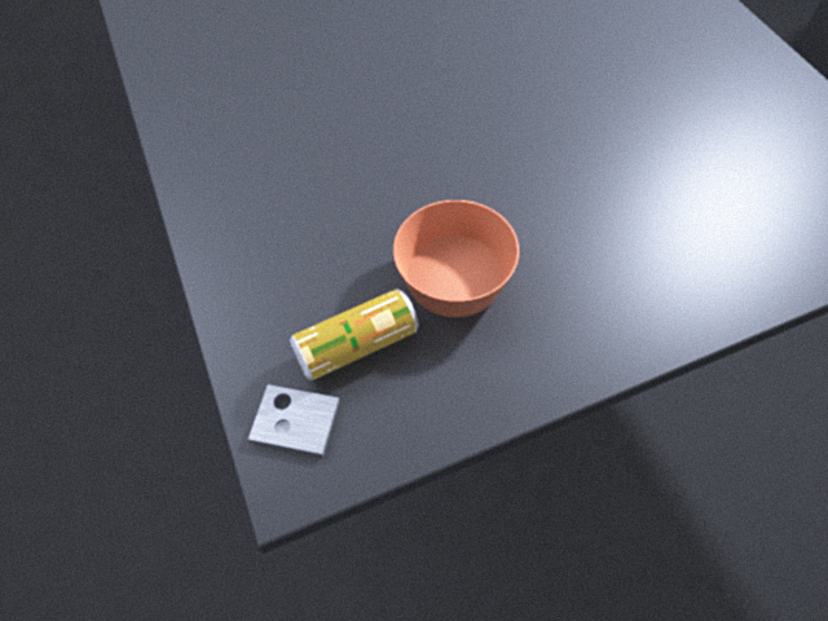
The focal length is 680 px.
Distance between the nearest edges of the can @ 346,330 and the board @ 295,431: 1.3 centimeters
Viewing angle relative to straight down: 31 deg
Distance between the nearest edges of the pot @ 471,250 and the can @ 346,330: 1.0 centimeters
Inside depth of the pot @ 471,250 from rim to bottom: 5.0 centimeters
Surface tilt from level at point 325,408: 0 deg
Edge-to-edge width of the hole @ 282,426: 1.7 centimeters
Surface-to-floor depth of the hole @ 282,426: 0.5 centimeters
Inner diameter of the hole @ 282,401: 1.9 centimeters
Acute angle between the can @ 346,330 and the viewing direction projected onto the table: 65 deg
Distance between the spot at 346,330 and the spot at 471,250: 20.1 centimeters
